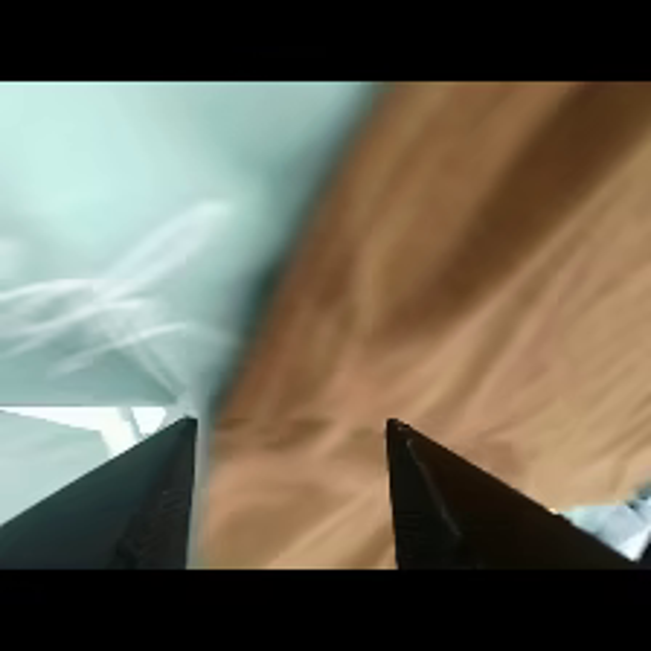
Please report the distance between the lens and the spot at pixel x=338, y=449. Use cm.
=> approx. 23.5 cm
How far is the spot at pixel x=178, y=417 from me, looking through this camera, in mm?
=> approx. 175 mm
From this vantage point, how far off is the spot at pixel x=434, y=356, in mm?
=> approx. 235 mm
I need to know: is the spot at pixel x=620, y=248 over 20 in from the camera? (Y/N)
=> N
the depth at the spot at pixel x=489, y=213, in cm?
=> approx. 20.2 cm
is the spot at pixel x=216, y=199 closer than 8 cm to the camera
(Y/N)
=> N
